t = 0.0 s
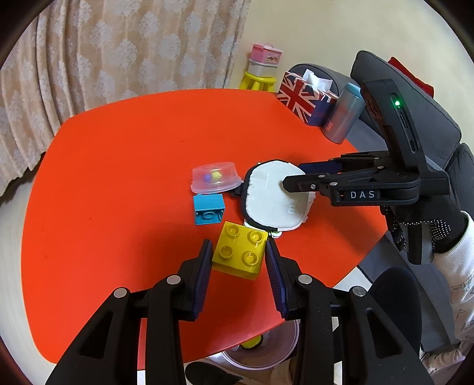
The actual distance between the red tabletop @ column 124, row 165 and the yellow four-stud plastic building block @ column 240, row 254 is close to 222 mm.
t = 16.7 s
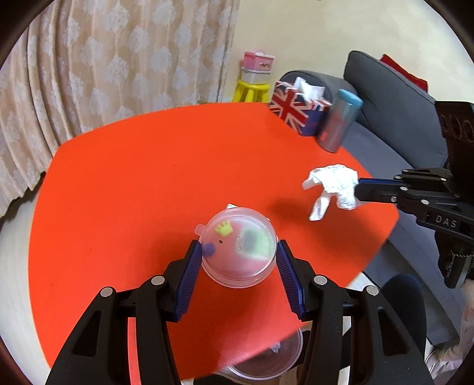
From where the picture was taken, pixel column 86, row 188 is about 228 mm away.
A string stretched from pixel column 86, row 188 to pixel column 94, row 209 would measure 58 mm.
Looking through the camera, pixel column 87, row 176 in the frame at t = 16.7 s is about 243 mm away.
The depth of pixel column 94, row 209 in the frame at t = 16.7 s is 209 mm.
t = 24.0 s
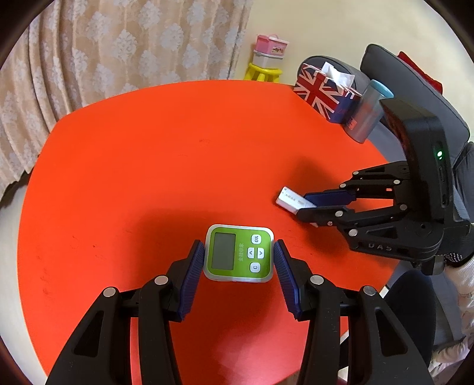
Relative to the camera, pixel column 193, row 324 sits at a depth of 121 mm.
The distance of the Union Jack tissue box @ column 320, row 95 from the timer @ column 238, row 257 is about 433 mm.
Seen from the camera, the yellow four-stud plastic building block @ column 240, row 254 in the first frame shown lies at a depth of 113 mm.
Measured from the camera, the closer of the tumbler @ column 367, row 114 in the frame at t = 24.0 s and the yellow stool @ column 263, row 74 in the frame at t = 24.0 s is the tumbler.
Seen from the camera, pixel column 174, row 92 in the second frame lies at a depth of 1008 mm.
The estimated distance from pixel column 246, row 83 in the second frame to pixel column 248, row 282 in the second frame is 1574 mm.
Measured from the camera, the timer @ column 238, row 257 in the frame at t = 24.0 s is 118 mm away.
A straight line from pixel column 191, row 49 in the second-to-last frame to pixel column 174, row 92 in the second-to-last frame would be 326 mm long.
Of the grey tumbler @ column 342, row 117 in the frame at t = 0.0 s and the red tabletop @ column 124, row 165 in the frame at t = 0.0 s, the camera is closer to the red tabletop.
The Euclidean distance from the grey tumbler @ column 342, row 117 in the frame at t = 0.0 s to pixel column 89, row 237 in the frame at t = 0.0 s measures 523 mm.
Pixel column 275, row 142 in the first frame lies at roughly 336 mm from the camera.
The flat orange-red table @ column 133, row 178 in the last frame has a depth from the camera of 186 mm.
